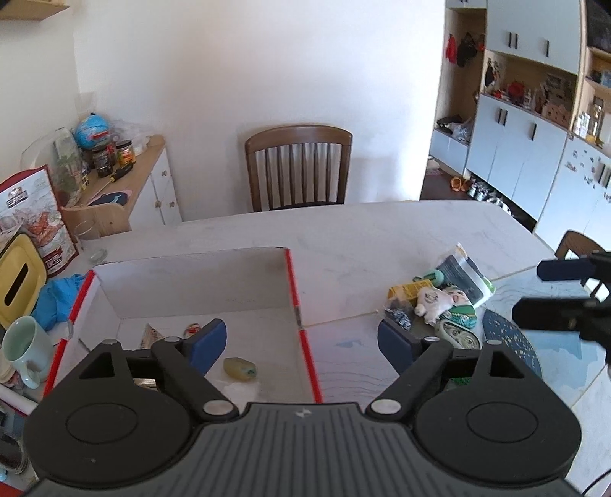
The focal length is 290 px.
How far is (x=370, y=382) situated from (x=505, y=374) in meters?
0.285

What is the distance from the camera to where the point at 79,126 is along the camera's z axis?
74.8 centimetres

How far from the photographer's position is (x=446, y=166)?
272.6 cm

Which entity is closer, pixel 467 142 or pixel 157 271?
pixel 157 271

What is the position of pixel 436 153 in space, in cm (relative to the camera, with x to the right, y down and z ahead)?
(150.9, -113.9, 283.1)

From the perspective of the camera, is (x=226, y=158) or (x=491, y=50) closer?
(x=226, y=158)

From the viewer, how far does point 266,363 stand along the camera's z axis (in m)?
0.344

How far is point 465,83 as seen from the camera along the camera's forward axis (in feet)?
7.725

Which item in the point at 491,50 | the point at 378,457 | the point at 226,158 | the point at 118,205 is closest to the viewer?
the point at 378,457

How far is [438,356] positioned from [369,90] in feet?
4.288

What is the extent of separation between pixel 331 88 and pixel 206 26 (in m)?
0.589

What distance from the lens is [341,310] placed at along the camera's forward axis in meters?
0.416

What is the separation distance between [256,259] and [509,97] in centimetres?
291.1

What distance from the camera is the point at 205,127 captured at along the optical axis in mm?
1043

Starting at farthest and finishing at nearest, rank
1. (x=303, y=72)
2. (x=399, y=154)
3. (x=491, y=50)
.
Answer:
(x=491, y=50), (x=399, y=154), (x=303, y=72)

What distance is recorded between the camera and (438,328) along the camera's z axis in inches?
13.72

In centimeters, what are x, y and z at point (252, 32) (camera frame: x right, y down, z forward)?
(-19.1, -85.1, 84.2)

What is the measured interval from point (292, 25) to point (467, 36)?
8.547 ft

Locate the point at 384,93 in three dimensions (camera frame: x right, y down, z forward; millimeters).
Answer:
(378, -739, 1125)

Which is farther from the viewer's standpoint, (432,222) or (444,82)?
(444,82)

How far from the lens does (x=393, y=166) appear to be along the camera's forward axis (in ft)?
4.567

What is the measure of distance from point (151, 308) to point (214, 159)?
3.011ft

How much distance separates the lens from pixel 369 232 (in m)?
0.568
